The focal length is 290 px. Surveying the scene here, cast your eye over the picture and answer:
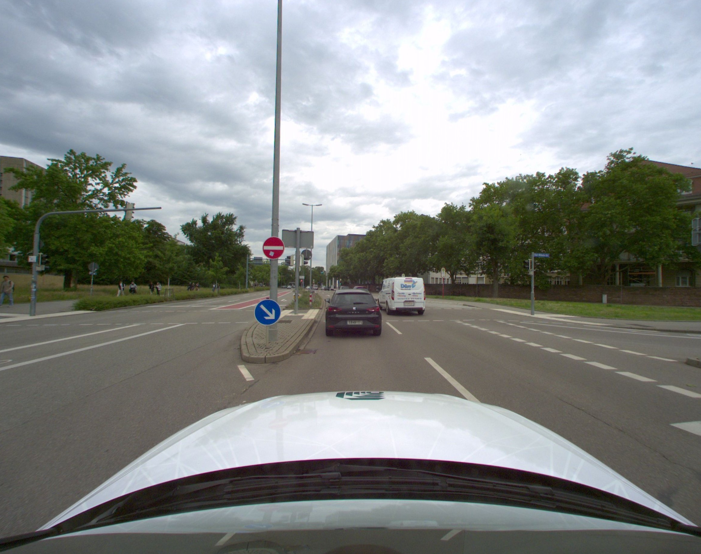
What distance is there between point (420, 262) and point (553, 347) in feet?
174

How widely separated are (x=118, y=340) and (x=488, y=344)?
1096 cm

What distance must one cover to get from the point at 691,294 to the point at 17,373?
51955mm

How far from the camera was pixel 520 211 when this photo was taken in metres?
40.3

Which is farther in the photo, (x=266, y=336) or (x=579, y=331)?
(x=579, y=331)

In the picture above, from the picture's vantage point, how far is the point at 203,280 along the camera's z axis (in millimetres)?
60938

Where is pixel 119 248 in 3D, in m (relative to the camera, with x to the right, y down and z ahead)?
(-24.84, -3.04, 32.03)

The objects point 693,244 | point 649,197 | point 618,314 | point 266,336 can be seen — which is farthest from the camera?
point 649,197

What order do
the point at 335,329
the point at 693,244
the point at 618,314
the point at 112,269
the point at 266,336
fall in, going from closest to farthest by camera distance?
the point at 335,329 < the point at 266,336 < the point at 693,244 < the point at 618,314 < the point at 112,269

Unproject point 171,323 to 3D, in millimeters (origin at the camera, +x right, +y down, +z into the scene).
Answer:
(-8073, 2072, 13338)

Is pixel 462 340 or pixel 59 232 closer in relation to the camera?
pixel 462 340

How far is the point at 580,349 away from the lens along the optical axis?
22.6ft

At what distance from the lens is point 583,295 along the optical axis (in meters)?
39.1

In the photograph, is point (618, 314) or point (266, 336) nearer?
point (266, 336)

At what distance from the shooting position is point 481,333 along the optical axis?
9.59m

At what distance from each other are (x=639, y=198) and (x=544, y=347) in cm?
4107

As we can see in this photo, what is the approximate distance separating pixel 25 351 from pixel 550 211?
4824 cm

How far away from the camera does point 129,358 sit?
6.74 meters

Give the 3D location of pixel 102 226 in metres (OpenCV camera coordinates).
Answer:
(-23.32, -4.69, 28.12)

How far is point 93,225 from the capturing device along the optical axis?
2860 cm

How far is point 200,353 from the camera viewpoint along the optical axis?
276 inches

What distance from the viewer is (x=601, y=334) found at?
9870 mm

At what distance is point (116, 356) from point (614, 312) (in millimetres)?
24053
